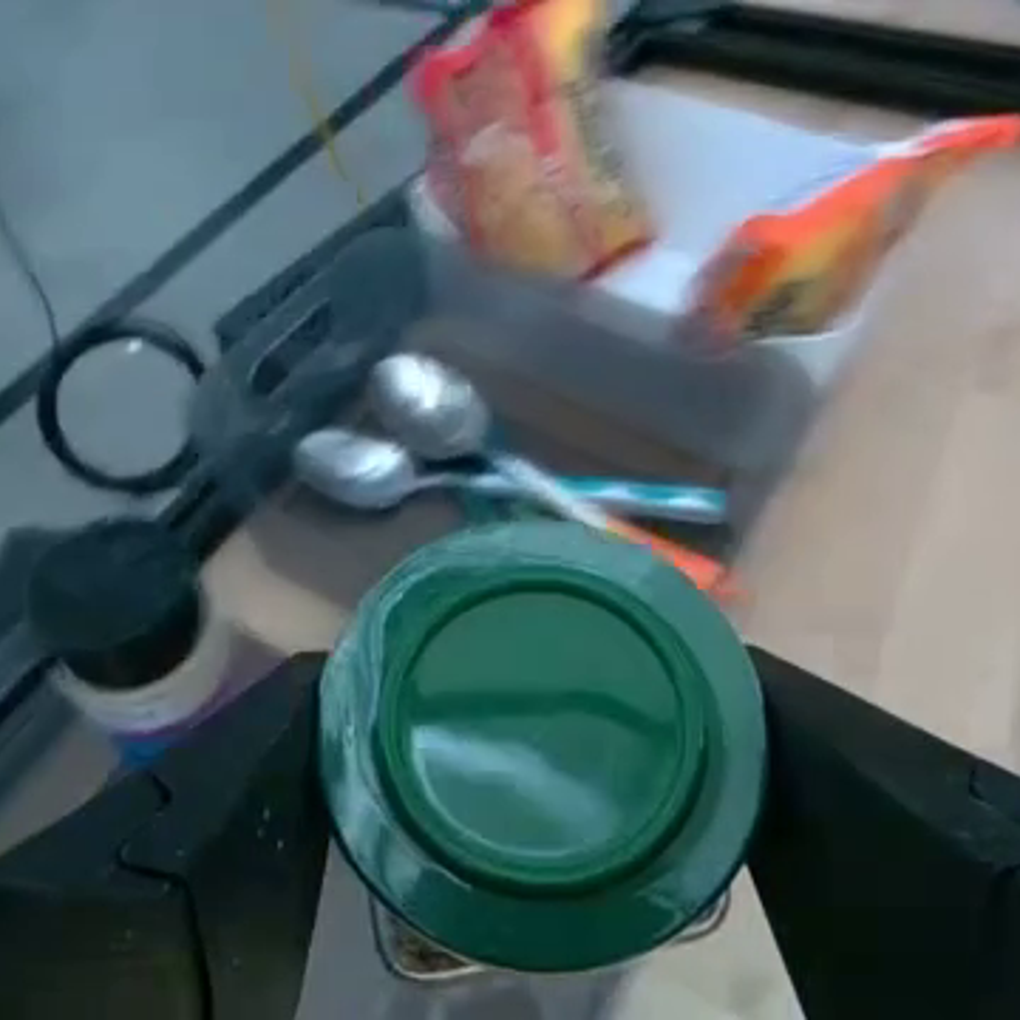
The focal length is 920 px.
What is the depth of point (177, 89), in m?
2.497
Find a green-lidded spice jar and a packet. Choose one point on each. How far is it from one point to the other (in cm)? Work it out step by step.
Green-lidded spice jar: pixel (542, 712), depth ≈ 8.7 cm
Packet: pixel (786, 273), depth ≈ 31.7 cm
Difference across the image ≈ 15.2 cm
Depth difference = 31.7 - 8.7 = 23.0 cm
Total distance = √(difference across the image² + depth difference²) = √(15.2² + 23.0²) = 27.6 cm
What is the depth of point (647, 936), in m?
0.080
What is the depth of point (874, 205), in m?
0.322
